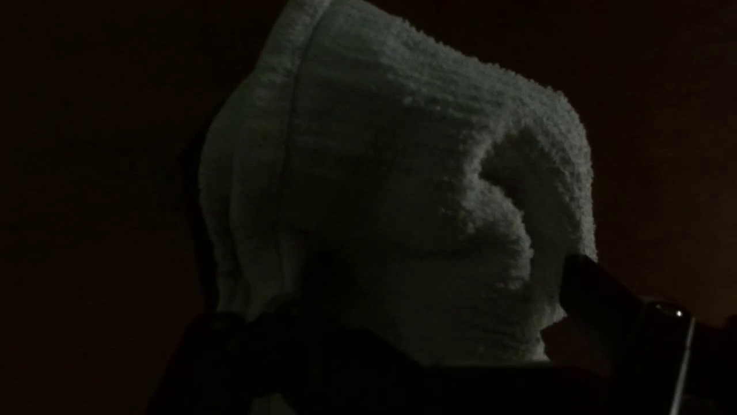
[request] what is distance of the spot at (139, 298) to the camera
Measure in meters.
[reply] Approx. 0.285 m.
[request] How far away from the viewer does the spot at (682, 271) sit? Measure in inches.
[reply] Approx. 15.5 in.
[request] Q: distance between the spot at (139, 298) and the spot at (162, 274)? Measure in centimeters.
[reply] Approx. 2.5 cm.
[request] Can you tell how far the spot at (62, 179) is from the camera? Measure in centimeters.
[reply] Approx. 24.7 cm.
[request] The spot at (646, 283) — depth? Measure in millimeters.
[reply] Approx. 389 mm.
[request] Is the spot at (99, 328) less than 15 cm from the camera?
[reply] No.
